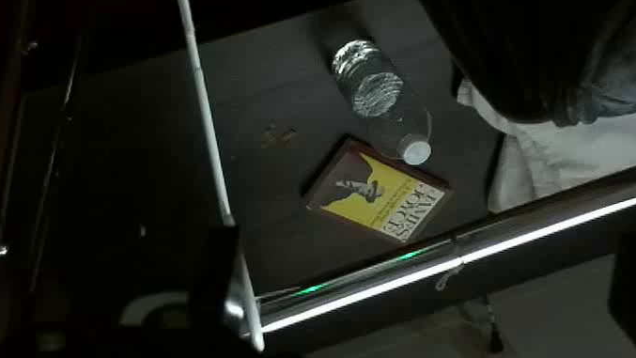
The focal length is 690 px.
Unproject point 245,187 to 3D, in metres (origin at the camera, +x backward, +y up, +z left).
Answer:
(-0.875, -0.011, 0.093)

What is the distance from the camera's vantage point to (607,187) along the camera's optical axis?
423mm

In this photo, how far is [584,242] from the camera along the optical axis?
109.7 centimetres

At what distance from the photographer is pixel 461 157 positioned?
940mm

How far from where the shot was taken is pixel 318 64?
0.80 m

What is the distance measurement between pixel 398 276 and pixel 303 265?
1.923ft

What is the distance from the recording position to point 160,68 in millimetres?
759

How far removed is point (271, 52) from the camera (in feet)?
2.54

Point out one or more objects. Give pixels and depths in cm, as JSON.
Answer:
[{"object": "bottle", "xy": [372, 87], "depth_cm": 75.3}]

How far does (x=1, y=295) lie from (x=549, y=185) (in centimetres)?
70.7

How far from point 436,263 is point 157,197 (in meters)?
0.53

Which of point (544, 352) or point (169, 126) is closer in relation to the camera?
point (169, 126)

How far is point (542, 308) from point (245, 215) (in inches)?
36.48

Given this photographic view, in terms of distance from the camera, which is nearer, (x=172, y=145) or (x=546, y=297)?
(x=172, y=145)

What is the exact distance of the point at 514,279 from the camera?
110.4 cm

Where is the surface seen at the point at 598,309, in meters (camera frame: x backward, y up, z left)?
(-1.539, -0.287, -0.616)

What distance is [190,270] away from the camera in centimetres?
94.3
